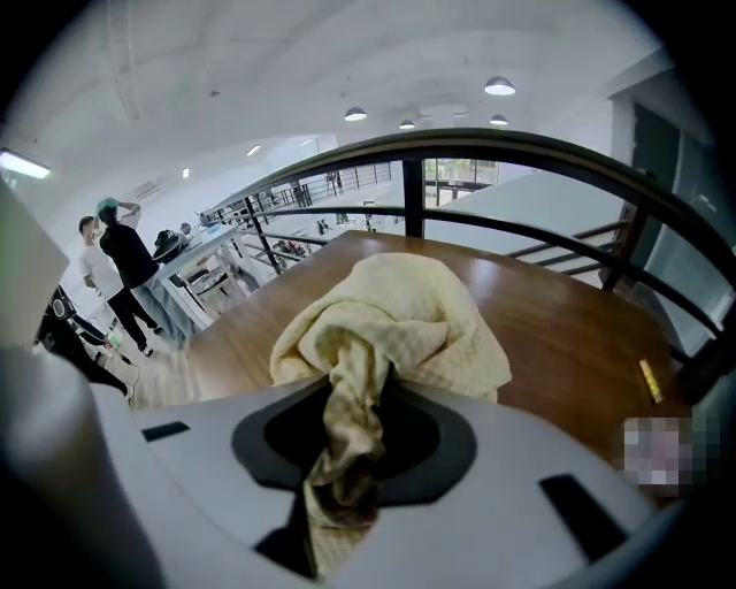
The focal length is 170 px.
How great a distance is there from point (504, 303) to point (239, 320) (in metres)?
0.509

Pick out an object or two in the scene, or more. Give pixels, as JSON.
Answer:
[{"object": "cloth", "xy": [397, 316]}]

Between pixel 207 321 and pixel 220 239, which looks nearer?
pixel 220 239

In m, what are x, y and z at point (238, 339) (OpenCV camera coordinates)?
(-0.224, 0.086, 0.285)

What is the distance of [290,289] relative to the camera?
0.383 meters

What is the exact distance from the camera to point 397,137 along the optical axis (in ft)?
1.239

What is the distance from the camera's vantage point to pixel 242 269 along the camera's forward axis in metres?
2.411

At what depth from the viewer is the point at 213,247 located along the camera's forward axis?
1148 millimetres

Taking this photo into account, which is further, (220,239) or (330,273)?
(220,239)

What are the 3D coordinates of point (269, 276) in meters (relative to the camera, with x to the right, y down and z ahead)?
(-1.040, -0.208, 1.917)

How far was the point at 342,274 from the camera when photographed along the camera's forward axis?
39.7 centimetres

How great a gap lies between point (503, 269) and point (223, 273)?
1781 mm

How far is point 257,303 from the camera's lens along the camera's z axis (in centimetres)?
36.2

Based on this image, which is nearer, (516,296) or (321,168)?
(516,296)

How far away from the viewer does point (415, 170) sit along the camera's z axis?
1.371ft

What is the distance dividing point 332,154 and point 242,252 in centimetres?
129.9

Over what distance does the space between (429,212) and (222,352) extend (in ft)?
2.044

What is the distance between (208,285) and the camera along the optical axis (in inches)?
46.92
